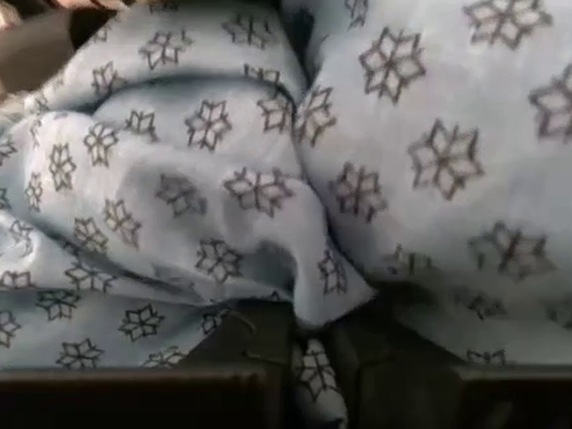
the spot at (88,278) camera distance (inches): 3.5
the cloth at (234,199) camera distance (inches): 3.1
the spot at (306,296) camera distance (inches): 3.0
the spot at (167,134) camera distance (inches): 3.4
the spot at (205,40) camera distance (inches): 3.5
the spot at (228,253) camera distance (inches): 3.3
